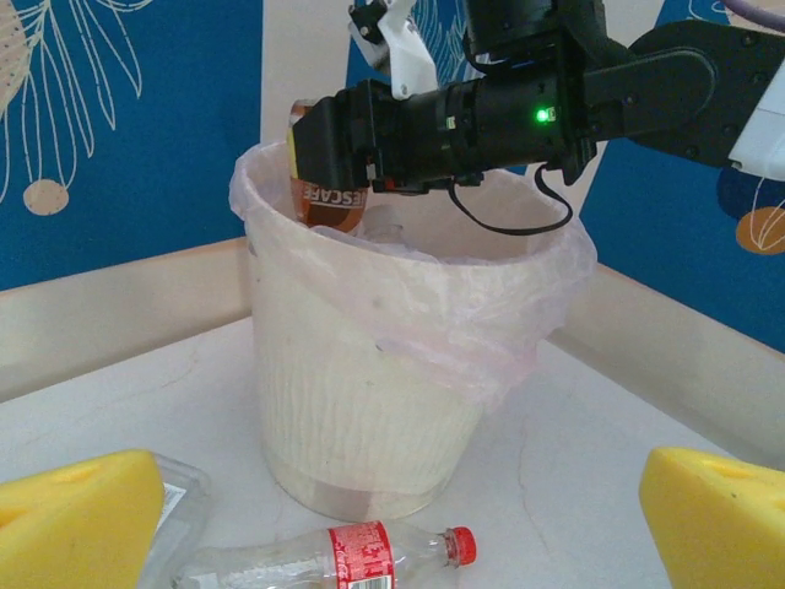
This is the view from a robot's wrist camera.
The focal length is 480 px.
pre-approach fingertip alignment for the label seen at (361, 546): 0.03 m to the left / 0.27 m down
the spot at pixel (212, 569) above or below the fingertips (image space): below
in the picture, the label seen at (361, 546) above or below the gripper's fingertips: below
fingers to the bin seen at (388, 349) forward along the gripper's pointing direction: 0.19 m
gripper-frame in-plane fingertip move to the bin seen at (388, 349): 0.01 m to the left / 0.09 m down
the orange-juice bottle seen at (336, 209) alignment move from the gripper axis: 0.05 m to the left / 0.03 m down
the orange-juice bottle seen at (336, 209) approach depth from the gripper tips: 0.28 m
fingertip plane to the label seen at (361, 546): 0.18 m
